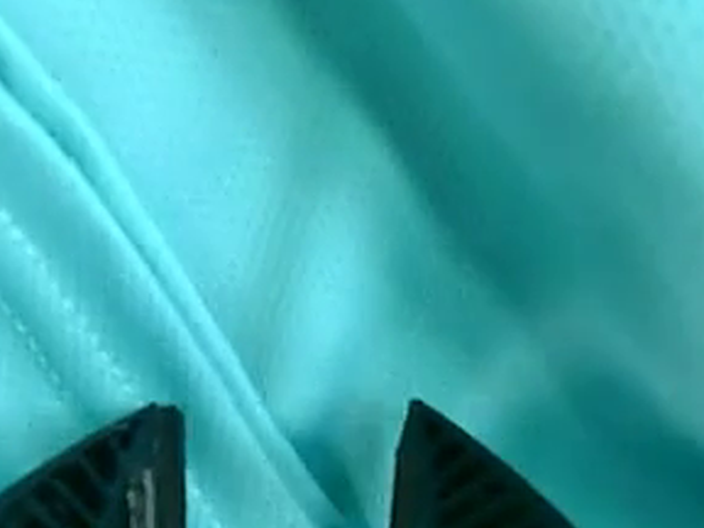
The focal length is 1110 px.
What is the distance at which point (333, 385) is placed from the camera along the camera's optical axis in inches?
5.45

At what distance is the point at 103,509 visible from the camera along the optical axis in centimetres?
11.0

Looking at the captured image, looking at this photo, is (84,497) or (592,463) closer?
(84,497)

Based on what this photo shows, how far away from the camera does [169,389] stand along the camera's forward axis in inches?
5.27

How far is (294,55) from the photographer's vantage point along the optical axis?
0.417 feet

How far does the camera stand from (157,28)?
0.411 feet

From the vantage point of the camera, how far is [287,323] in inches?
5.33

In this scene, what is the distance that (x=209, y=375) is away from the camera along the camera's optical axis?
0.440 feet

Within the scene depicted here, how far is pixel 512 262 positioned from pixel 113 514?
0.055 m

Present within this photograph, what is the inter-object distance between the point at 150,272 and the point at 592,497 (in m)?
0.064

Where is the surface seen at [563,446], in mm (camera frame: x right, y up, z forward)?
(26, -23, 144)

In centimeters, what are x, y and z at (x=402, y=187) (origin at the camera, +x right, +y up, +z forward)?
(0.6, 0.9, 13.3)

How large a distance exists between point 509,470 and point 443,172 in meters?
0.035

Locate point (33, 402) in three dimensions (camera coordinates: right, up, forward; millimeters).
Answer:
(-39, -17, 133)

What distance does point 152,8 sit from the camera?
0.409 feet

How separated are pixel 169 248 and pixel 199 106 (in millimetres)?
17

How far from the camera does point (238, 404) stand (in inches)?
5.35

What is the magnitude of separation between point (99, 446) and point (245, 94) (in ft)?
0.143
